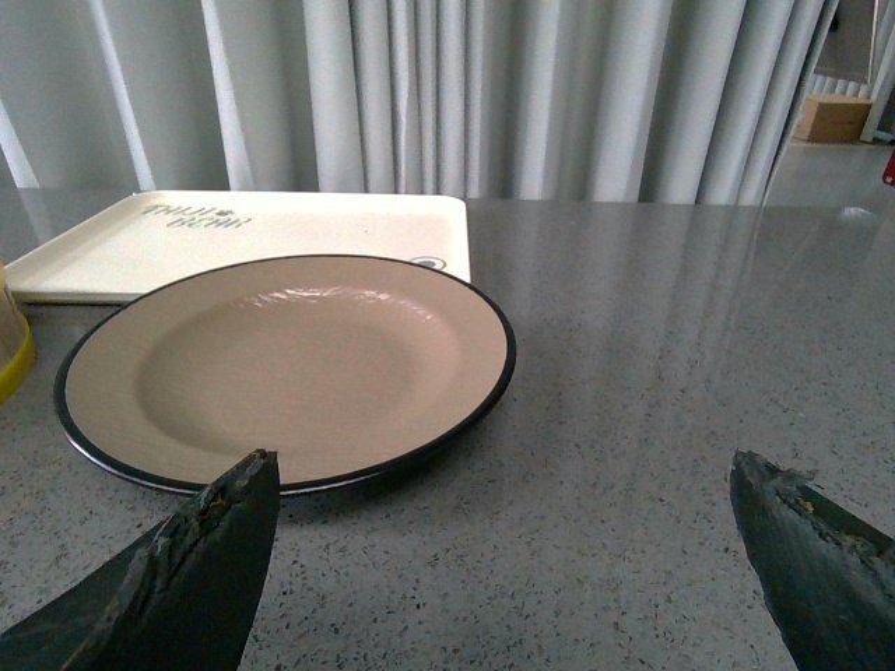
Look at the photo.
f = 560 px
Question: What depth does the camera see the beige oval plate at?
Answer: 33.0cm

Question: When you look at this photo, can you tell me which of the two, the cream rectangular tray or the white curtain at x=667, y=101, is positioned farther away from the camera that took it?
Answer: The white curtain

